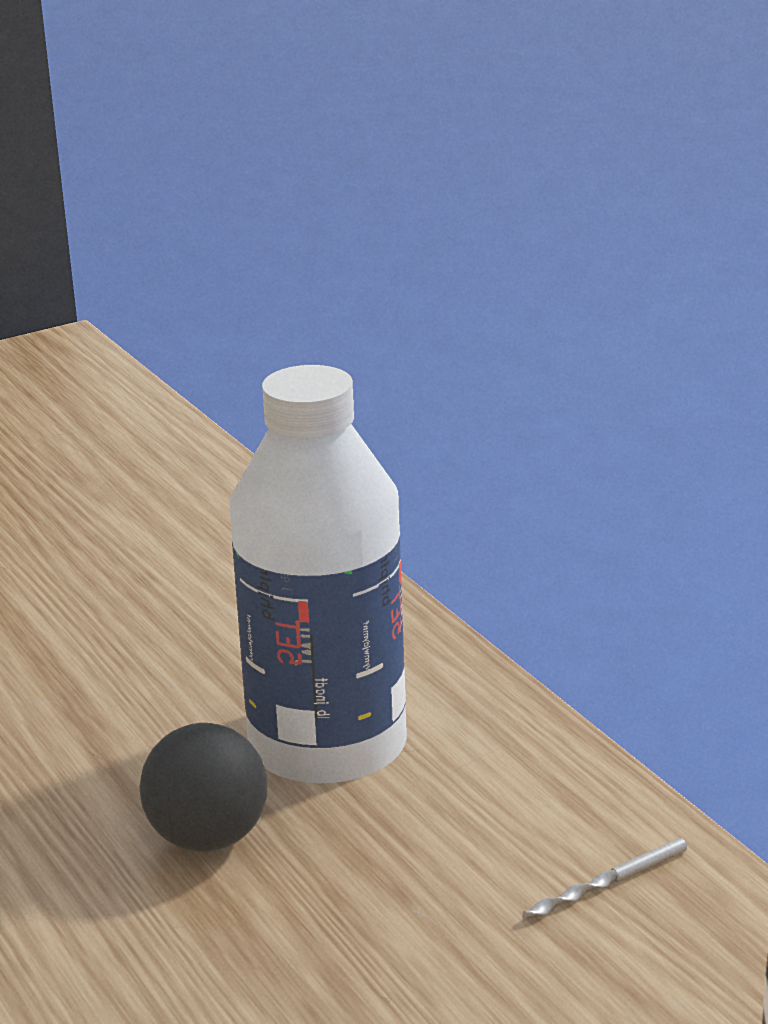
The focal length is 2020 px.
Prompt: Estimate the distance between the camera and the bottle at (x=318, y=587). Use centimeters.
Response: 67.7 centimetres.

Prompt: Estimate the camera's range to point (x=244, y=627). Use centimeters.
Response: 70.2 centimetres.

Prompt: How far from the camera would you say point (x=261, y=80) is in centimeters?
Response: 410.3 centimetres.

Prompt: depth from camera for the ball at (x=203, y=787)
Use centimeters.
Response: 65.7 centimetres.

